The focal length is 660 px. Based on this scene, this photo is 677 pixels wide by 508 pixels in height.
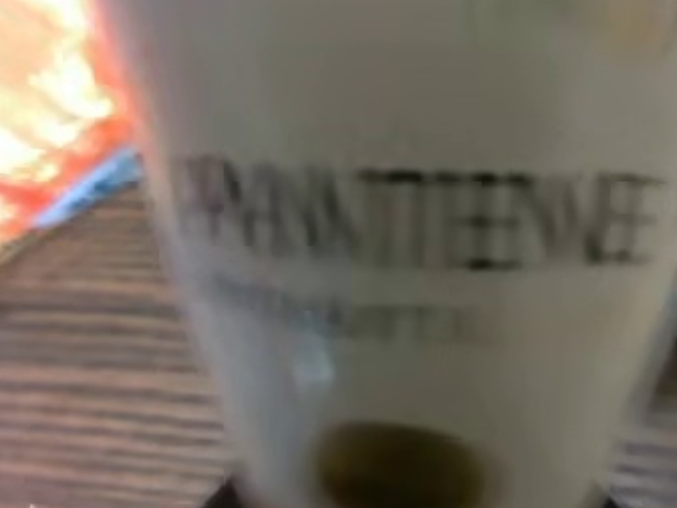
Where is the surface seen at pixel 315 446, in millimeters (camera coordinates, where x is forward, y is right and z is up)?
(68, -2, -19)

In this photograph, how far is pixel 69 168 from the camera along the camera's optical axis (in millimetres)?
80

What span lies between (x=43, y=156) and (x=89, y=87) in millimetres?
10

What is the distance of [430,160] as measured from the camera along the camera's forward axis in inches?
2.20

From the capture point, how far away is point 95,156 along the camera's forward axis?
3.16 inches

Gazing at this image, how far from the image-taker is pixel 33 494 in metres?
0.131

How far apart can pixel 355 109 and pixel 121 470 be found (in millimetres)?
94

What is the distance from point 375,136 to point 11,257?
8.0 cm

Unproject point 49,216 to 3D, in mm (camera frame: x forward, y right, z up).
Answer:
(86, -36, 5)

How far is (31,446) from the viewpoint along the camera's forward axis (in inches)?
5.01

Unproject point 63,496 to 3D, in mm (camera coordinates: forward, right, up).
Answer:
(130, -51, -45)

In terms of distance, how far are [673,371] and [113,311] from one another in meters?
0.089

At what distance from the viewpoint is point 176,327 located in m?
0.110

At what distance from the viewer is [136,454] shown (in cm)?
12.2

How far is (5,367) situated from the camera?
0.122m

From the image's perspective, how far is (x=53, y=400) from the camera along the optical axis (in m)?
0.122
